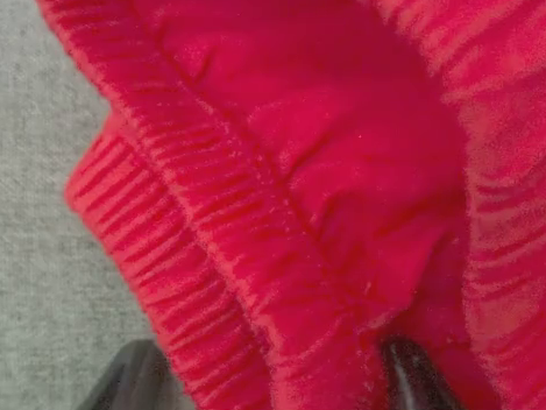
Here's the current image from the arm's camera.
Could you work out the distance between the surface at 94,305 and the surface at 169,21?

Approximately 48 millimeters

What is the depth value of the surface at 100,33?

Approximately 92 millimeters

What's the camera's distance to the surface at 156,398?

Approximately 88 millimeters

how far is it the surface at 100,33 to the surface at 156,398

Approximately 58 millimeters

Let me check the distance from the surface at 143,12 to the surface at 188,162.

Approximately 25 millimeters

